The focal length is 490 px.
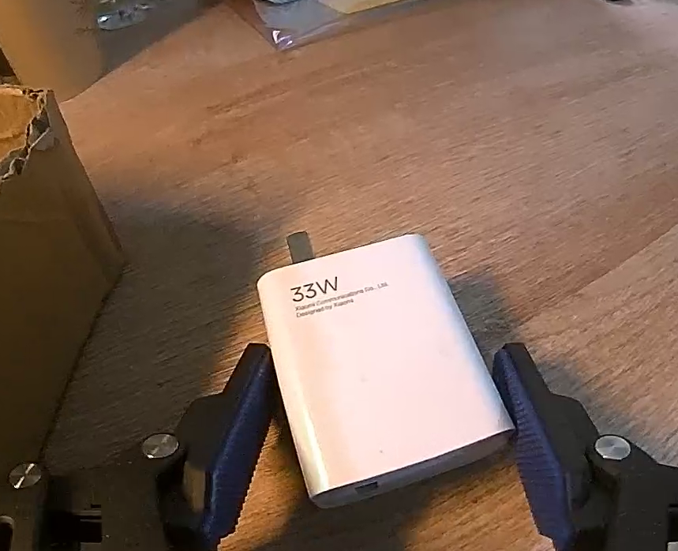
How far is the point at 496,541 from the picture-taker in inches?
4.07

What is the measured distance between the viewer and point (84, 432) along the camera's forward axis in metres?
0.125

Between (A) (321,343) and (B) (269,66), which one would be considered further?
(B) (269,66)

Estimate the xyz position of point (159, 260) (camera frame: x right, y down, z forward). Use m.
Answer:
(-0.061, -0.004, 0.159)

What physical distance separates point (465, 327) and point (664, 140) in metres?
0.149

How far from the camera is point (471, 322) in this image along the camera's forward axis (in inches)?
5.43

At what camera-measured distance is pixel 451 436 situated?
0.095 meters

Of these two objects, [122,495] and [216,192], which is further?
[216,192]

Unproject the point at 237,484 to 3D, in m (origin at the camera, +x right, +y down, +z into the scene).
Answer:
(-0.020, 0.041, 0.088)

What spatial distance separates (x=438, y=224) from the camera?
15.9 centimetres

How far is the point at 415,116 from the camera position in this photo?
0.191 metres

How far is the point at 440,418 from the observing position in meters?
0.097

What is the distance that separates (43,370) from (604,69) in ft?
0.889

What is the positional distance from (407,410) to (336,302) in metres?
0.030

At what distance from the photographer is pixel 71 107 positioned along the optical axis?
0.727ft

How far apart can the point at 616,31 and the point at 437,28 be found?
0.369 ft

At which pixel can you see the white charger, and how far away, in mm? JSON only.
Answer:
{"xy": [380, 364], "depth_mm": 105}

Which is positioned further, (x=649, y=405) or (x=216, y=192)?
(x=216, y=192)

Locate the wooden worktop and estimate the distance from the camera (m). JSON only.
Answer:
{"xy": [629, 182], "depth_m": 0.163}
